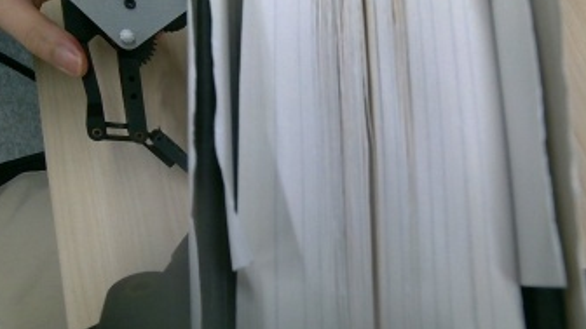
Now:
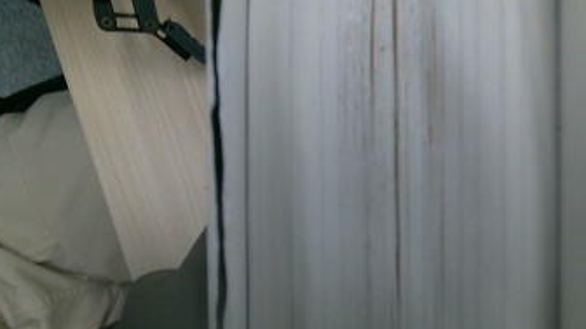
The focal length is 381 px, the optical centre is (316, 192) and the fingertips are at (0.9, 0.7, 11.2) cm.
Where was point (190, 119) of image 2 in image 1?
[165, 220]
